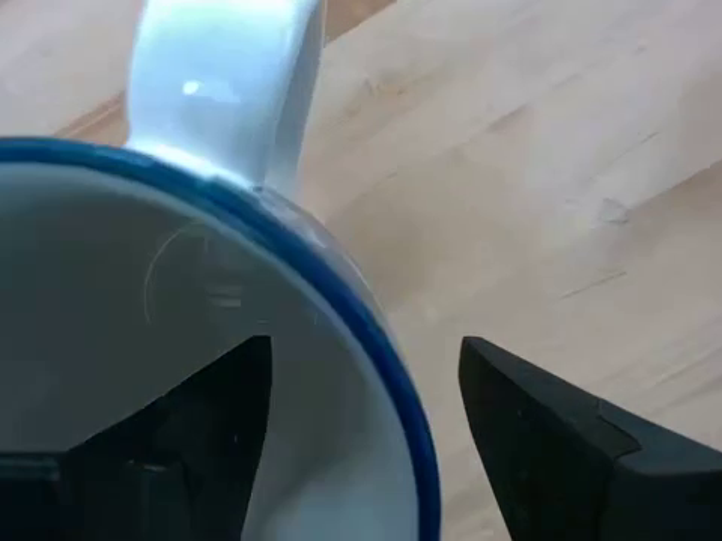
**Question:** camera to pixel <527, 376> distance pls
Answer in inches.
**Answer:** about 3.4 inches

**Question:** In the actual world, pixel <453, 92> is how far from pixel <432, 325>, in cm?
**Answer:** about 7.2 centimetres

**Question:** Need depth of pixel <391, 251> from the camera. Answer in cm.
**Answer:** about 15.4 centimetres

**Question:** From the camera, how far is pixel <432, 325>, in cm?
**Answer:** about 15.9 centimetres

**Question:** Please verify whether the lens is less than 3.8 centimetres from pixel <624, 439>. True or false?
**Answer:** false

